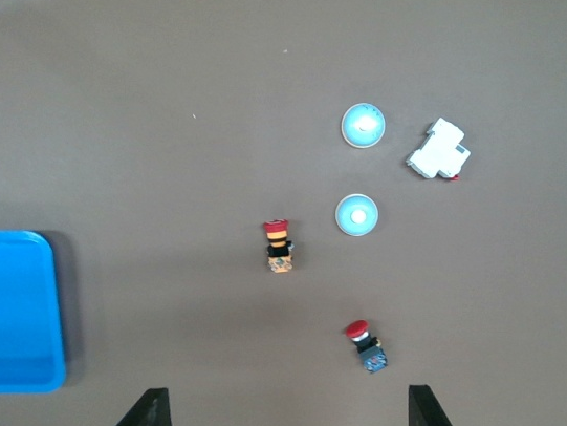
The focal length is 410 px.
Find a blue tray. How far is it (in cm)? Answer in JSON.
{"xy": [21, 349], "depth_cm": 67.1}
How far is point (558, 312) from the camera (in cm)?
64.1
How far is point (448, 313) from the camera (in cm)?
64.7
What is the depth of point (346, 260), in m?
0.639
